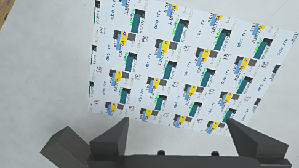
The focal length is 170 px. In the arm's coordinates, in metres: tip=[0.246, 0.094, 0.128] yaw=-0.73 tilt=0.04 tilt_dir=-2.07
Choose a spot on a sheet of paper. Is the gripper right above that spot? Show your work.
Sheet of paper: pixel (179, 63)
Spot straight below the gripper: (167, 69)
Error right in the picture ≈ 0.020 m
Error up in the picture ≈ 0.010 m
Picture right, in the arm's axes = (cos(yaw), sin(yaw)) = (cos(-0.73), sin(-0.73)) = (0.745, -0.667)
Picture up, in the arm's axes = (-sin(yaw), cos(yaw)) = (0.667, 0.745)
Move = error right × picture right + error up × picture up = 0.020 × (0.745, -0.667) + 0.010 × (0.667, 0.745) = (0.022, -0.006) m
Goal = tip + move = (0.246, 0.094) + (0.022, -0.006) = (0.268, 0.088) m
Distance to move = √(0.022² + (-0.006)²) = 0.023 m
Lined up (within 0.02 m)? 0.023 ≥ 0.02, so no
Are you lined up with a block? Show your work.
Block: pixel (71, 156)
Spot straight below the gripper: (167, 69)
Error right in the picture ≈ -0.169 m
Error up in the picture ≈ -0.151 m
Picture right, in the arm's axes = (cos(yaw), sin(yaw)) = (cos(-0.73), sin(-0.73)) = (0.745, -0.667)
Picture up, in the arm's axes = (-sin(yaw), cos(yaw)) = (0.667, 0.745)
Move = error right × picture right + error up × picture up = -0.169 × (0.745, -0.667) + (-0.151) × (0.667, 0.745) = (-0.227, 0.000) m
Goal = tip + move = (0.246, 0.094) + (-0.227, 0.000) = (0.019, 0.094) m
Distance to move = √((-0.227)² + 0.000²) = 0.227 m
Lined up (within 0.02 m)? 0.227 ≥ 0.02, so no
